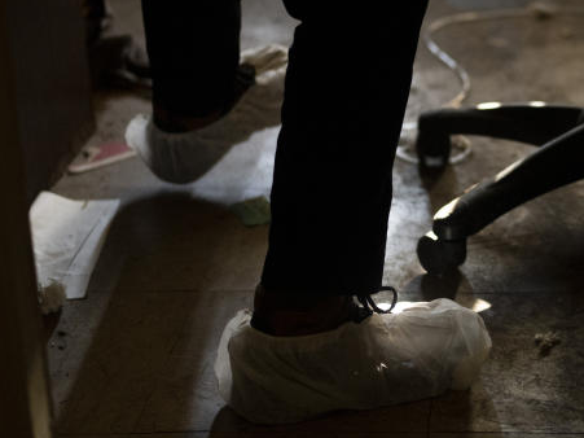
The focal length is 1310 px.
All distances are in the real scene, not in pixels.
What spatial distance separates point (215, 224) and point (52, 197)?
0.23 metres

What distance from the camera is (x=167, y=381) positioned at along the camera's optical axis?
1362 mm

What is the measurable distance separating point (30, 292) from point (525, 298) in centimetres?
74

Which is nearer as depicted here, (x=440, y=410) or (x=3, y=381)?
(x=3, y=381)

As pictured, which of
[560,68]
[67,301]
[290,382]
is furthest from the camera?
[560,68]

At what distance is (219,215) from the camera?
1.74 metres

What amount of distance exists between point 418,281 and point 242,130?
1.17ft

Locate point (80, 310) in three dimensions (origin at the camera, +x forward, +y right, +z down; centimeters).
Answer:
(152, -24, 10)

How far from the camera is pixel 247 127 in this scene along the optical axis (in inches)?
69.0

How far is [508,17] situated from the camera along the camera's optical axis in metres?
2.53

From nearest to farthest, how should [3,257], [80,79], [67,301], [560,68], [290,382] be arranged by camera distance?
[3,257]
[290,382]
[67,301]
[80,79]
[560,68]

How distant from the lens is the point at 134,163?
6.26ft

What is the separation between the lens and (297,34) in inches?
45.1

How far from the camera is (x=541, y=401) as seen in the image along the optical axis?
1.28 metres

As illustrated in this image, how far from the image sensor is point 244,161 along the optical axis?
1.89m

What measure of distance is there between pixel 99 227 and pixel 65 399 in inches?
16.0

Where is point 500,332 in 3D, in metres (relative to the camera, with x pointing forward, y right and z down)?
(1.42, 0.23, 0.12)

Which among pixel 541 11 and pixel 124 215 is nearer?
pixel 124 215

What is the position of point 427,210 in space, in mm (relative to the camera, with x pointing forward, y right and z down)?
(1719, 179, -11)

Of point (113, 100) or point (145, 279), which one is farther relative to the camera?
point (113, 100)

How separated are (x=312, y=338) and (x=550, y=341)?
0.31m

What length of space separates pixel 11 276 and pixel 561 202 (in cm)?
102

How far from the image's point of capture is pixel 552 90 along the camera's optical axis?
83.7 inches
